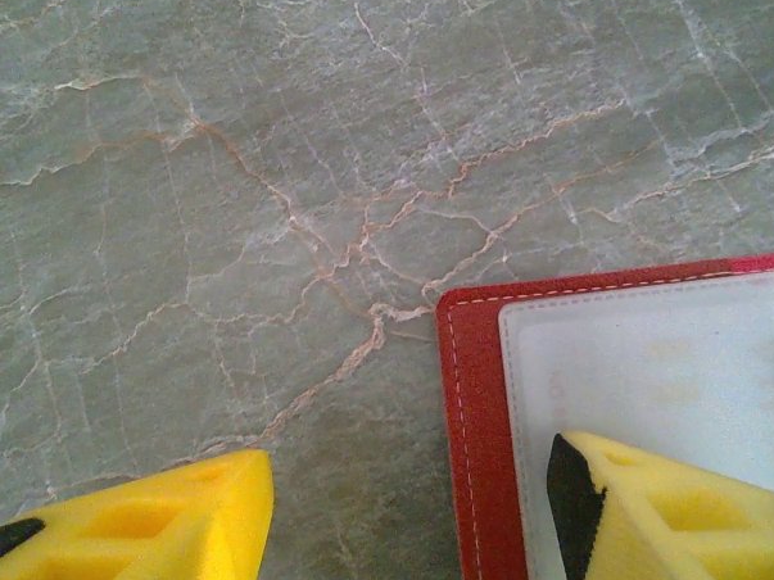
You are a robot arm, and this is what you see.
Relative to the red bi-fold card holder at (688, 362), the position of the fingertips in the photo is lower.
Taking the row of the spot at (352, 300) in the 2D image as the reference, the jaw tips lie below it.
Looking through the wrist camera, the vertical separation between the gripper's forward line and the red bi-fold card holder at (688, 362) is 1.4cm up.
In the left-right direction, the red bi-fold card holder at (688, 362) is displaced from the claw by 5.4cm right.
